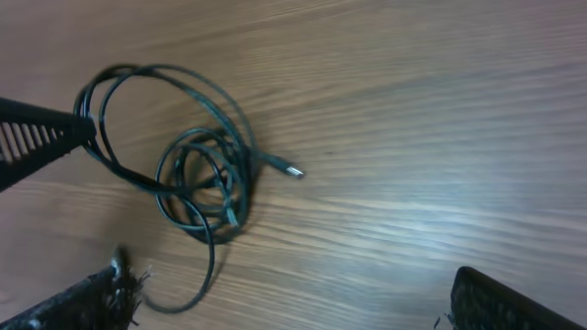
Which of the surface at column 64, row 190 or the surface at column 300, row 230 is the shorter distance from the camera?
the surface at column 300, row 230
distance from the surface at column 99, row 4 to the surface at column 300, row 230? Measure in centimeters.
55.6 cm
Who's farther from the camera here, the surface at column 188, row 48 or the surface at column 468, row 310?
the surface at column 188, row 48
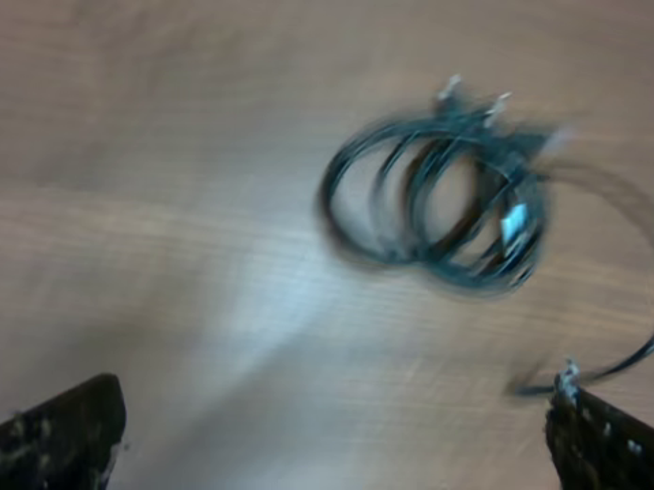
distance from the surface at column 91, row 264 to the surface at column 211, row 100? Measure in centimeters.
12.2 cm
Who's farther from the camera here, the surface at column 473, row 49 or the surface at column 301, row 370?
the surface at column 473, row 49
